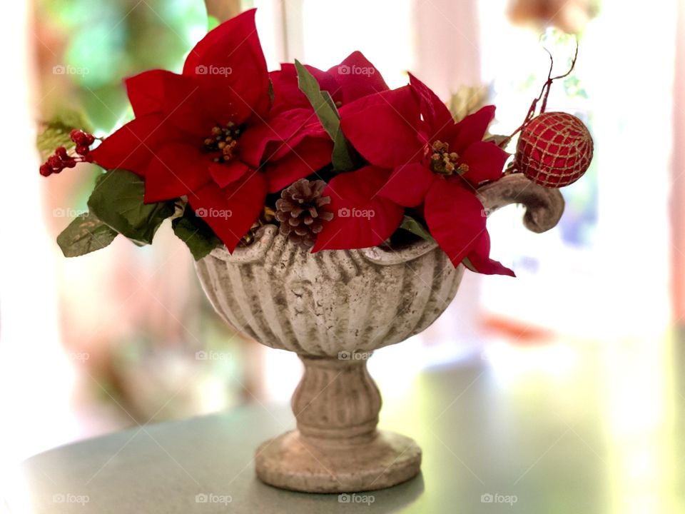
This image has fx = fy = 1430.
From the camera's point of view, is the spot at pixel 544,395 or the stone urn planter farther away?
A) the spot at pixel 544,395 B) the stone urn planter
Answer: A)
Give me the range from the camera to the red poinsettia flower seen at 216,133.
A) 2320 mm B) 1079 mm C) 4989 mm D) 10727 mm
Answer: B)
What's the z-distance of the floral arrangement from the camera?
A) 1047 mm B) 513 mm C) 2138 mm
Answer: A)
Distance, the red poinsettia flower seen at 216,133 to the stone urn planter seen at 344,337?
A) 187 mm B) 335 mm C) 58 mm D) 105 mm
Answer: A)
